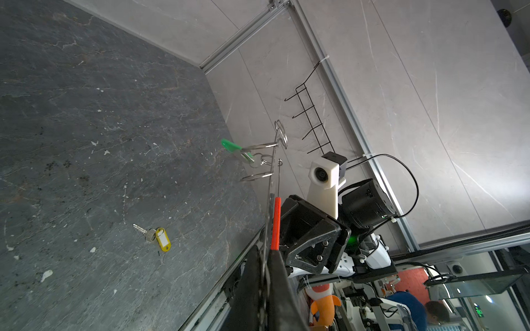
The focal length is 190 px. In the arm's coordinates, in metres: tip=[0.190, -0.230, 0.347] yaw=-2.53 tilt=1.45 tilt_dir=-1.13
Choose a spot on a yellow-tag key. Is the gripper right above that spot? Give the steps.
Yellow-tag key: at (162, 239)
Going straight down, the gripper lands: below the image
Offset right in the image ≈ 0.098 m
Offset up in the image ≈ 0.162 m
Image right, in the arm's axes = (cos(yaw), sin(yaw)) = (cos(-2.53), sin(-2.53)) = (-0.819, -0.574)
Image up, in the arm's axes = (-sin(yaw), cos(yaw)) = (0.574, -0.819)
Move = offset right × image right + offset up × image up = 0.098 × (-0.819, -0.574) + 0.162 × (0.574, -0.819) = (0.013, -0.189) m
New position = tip + move = (0.190, -0.230) + (0.013, -0.189) = (0.203, -0.419) m
Length of the move = √(0.013² + (-0.189)²) = 0.189 m
Lined up (within 0.02 m)? 0.189 ≥ 0.02, so no
